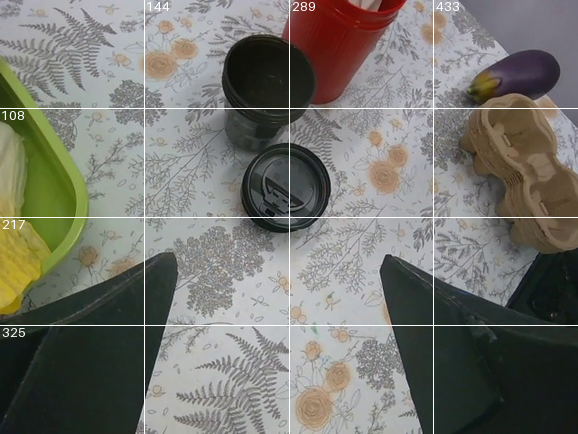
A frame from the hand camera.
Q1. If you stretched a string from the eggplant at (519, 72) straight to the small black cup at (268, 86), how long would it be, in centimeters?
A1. Just about 38.3 centimeters.

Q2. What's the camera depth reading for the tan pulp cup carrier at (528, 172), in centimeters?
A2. I'd say 45.3 centimeters.

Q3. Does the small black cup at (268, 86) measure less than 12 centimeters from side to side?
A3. Yes.

